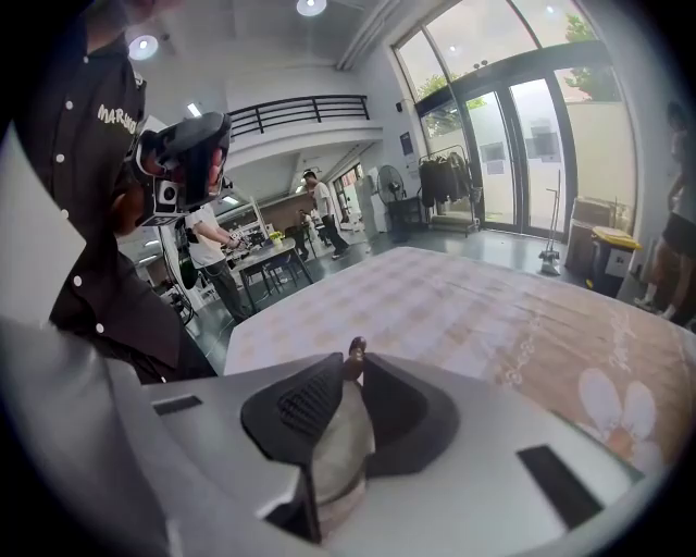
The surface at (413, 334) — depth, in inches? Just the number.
9.0
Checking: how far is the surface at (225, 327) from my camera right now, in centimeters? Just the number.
215.3
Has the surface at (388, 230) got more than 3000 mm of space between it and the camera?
yes
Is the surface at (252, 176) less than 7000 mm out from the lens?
yes
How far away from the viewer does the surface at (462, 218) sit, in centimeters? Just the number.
264.6
